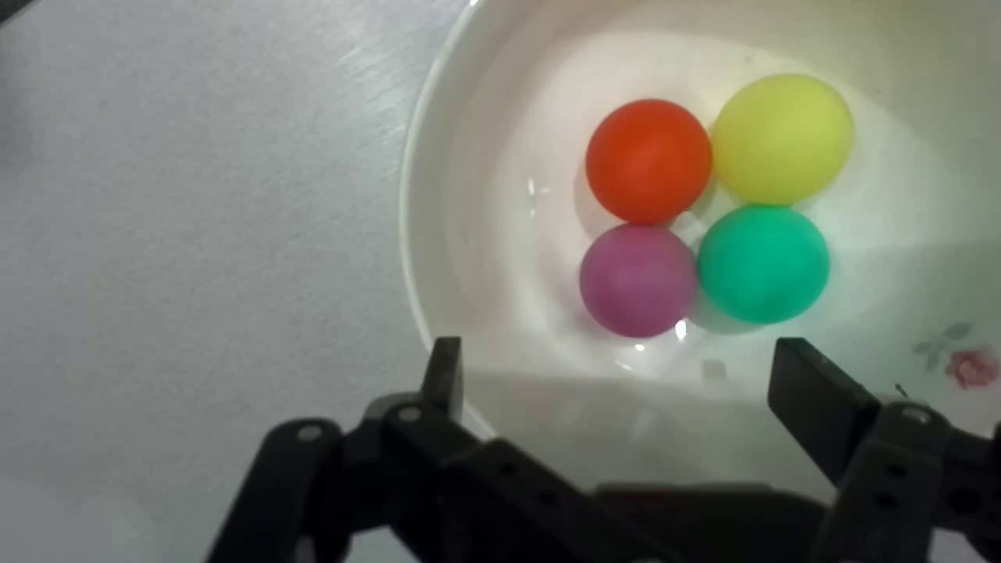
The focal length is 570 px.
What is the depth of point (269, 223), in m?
0.247
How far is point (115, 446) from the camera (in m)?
0.293
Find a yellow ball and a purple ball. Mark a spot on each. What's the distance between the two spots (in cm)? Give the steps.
Yellow ball: pixel (783, 135), depth ≈ 17.0 cm
Purple ball: pixel (640, 279), depth ≈ 18.0 cm
Difference across the image ≈ 5.8 cm
Depth difference = 18.0 − 17.0 = 1.0 cm
Distance = √(difference across the image² + depth difference²) = √(5.8² + 1.0²) = 5.9 cm
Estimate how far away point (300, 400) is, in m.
0.271
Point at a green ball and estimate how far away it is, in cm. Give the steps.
Position in the image: (765, 264)
Opposite edges: (763, 206), (763, 325)
Apparent size = 325 − 206 = 119 px
Physical size ≈ 3.8 cm
Depth = focal length × physical size / apparent size = 570 × 3.8 / 119 = 18.2 cm
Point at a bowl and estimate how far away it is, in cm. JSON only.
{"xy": [501, 173], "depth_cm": 18.9}
